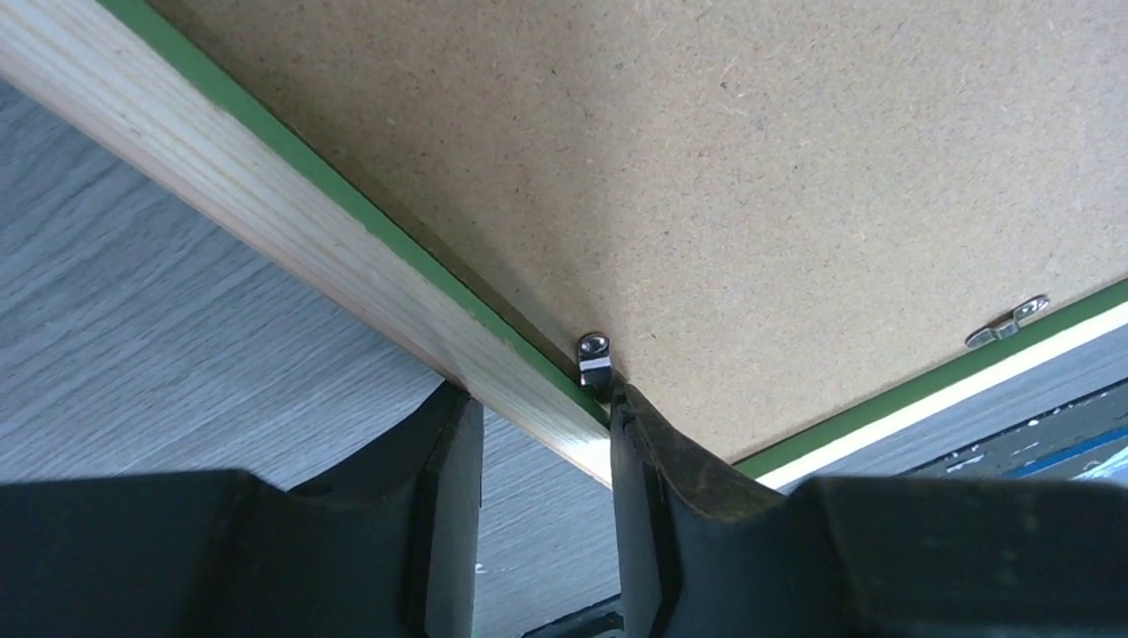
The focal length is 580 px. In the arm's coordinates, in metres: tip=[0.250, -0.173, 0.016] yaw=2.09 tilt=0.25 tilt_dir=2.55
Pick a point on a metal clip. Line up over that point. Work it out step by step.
Metal clip: pixel (1004, 326)
Spot straight below the gripper: (551, 390)
Gap right in the picture ≈ 0.150 m
Gap up in the picture ≈ -0.011 m, after correcting for the viewing angle (in raw pixels, the point is above the landing spot)
Picture right, in the arm's axes = (cos(yaw), sin(yaw)) = (cos(2.09), sin(2.09)) = (-0.496, 0.868)
Picture up, in the arm's axes = (-sin(yaw), cos(yaw)) = (-0.868, -0.496)
Move = gap right × picture right + gap up × picture up = 0.150 × (-0.496, 0.868) + (-0.011) × (-0.868, -0.496) = (-0.065, 0.136) m
Goal = tip + move = (0.250, -0.173) + (-0.065, 0.136) = (0.185, -0.037) m
Length of the move = √((-0.065)² + 0.136²) = 0.151 m
Already lined up (within 0.02 m)? 0.151 ≥ 0.02, so no
